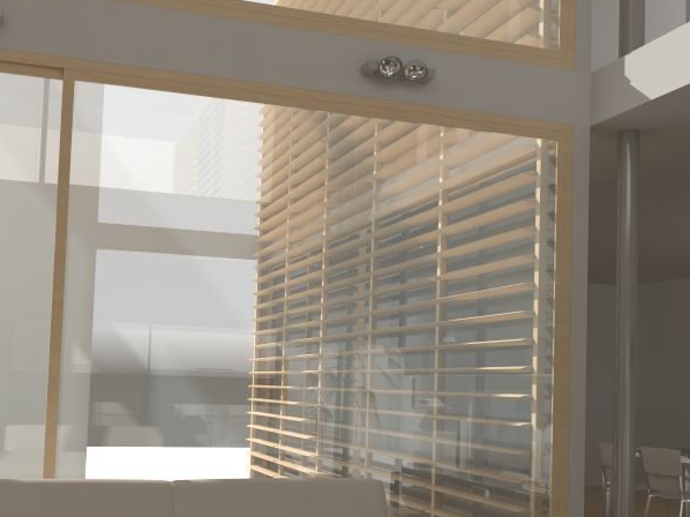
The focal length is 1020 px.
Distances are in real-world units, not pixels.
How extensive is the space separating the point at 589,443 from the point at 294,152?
9.42 metres

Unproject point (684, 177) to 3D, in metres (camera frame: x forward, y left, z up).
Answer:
(6.84, -2.29, 0.55)

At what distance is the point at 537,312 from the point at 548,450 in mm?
742

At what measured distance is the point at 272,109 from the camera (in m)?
5.11

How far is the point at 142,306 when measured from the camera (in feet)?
15.8

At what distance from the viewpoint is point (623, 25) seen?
18.9ft

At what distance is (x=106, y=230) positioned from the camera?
4800mm

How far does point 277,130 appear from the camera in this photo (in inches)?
201

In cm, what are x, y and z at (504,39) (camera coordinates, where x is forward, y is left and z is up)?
(555, -86, 117)

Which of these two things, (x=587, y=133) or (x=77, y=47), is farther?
(x=587, y=133)

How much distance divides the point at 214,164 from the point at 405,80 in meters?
1.08

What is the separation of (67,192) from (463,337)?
208cm

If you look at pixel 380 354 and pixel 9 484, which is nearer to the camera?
pixel 9 484

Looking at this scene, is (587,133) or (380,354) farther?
(587,133)

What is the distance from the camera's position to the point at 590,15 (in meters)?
5.73

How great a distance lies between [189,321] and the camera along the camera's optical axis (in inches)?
192

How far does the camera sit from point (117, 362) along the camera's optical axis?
474 centimetres

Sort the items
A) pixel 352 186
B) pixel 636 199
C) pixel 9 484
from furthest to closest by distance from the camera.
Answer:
1. pixel 636 199
2. pixel 352 186
3. pixel 9 484

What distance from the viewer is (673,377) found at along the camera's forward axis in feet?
41.6

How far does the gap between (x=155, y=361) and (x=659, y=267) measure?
323 inches

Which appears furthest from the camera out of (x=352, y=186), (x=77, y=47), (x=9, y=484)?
(x=352, y=186)

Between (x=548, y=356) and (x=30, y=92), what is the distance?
9.51 feet

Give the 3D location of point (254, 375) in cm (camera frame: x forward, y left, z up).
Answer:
(493, 44, -57)
